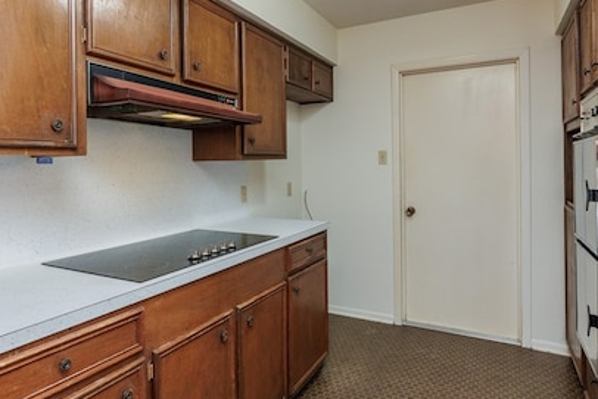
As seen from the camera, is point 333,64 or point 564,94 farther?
point 333,64

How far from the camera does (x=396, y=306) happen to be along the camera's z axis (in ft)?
11.2

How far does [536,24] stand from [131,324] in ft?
9.90

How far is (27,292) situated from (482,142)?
290cm

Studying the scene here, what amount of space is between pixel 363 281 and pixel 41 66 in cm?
281

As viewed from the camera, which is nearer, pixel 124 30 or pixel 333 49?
pixel 124 30

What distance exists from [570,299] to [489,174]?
0.91m

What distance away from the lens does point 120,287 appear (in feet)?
4.16

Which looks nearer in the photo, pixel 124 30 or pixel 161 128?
pixel 124 30

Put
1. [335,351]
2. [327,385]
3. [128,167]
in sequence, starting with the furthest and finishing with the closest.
[335,351] > [327,385] > [128,167]

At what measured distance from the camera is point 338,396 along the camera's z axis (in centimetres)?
239

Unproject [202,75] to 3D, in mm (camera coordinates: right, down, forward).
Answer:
(-457, -583, 1920)

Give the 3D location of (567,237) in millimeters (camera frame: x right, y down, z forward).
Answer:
(1635, 222, 2761)

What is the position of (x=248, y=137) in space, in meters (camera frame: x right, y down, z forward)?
(-0.28, -0.34, 2.28)

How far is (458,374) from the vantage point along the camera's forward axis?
267 centimetres

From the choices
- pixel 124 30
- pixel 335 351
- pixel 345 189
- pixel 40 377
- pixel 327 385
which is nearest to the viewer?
pixel 40 377

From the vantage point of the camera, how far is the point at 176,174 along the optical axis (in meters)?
2.26

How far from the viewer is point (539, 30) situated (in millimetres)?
2842

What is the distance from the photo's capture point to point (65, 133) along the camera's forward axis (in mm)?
1320

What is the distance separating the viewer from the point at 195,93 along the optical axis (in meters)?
1.91

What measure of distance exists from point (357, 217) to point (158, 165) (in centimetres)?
181

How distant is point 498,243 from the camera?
3.13 m

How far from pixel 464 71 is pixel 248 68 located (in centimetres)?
170
